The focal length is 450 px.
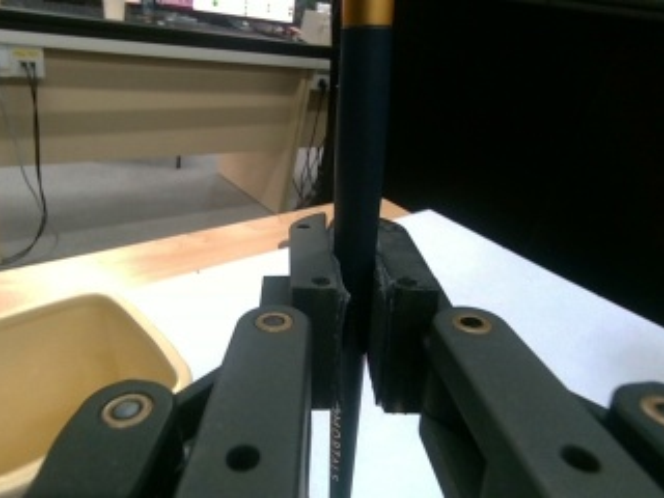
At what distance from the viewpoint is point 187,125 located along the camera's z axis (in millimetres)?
1636

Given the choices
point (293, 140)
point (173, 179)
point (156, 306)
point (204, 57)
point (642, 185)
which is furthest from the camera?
point (173, 179)

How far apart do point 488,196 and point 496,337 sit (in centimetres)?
112.0

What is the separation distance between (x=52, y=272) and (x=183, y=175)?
205.5cm

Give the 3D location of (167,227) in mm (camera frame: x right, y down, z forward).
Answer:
(-696, -92, 1851)

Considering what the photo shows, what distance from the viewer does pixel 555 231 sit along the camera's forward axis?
1007mm

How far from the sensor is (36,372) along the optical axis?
0.19m

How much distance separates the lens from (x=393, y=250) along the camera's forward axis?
0.10 metres

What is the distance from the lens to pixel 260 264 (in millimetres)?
463

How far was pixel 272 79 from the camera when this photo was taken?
176.8 cm

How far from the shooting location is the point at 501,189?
1096mm

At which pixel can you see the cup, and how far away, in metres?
(23, 382), 0.192 metres

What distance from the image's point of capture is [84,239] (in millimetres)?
1652

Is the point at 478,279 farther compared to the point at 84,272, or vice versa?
the point at 478,279

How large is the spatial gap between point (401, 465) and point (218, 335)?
166 millimetres

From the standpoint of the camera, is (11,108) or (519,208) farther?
(11,108)

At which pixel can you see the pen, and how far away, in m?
(360,156), 0.085 m

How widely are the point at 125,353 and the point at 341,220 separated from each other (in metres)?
0.16

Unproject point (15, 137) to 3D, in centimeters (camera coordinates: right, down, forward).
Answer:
(-94.8, -33.3, 127.4)
